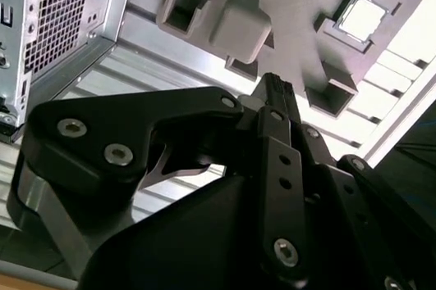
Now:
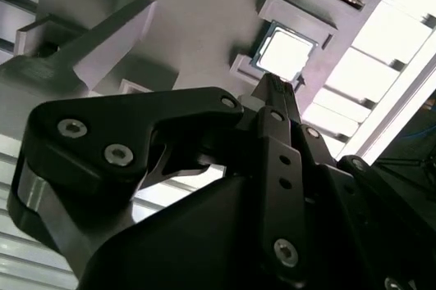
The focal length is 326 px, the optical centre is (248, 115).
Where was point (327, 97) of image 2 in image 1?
[388, 57]
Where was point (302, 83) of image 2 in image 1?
[372, 43]
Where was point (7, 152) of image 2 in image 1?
hidden
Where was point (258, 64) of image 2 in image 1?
[340, 26]
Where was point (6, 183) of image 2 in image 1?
hidden
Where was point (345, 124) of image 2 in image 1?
[400, 80]
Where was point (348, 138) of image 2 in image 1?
[402, 94]
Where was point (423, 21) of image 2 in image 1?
out of view
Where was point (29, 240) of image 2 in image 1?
hidden
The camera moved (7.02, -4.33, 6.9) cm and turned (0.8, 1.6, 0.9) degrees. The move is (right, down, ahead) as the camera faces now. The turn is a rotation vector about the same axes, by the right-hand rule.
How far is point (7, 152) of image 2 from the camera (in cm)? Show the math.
Match in image 1: hidden, so can't triangulate
Depth by eye ≈ 30.8 cm
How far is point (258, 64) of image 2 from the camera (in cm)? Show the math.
Match in image 1: (340, 26)
Lens distortion: small
Without the rotation = (340, 26) rotated by (-0.8, -1.6, -0.9) degrees = (329, 30)
Shift in x = 329 - 258 = 71 px
Pixels from centre = 329 - 248 = 81 px
Depth = (focal length × move right - pixels from centre × move ahead) / shift = (326 × 7.02 - 81 × 6.9) / 71 = (2288.52 - 558.9) / 71 = 1729.62 / 71 = 24.4 cm
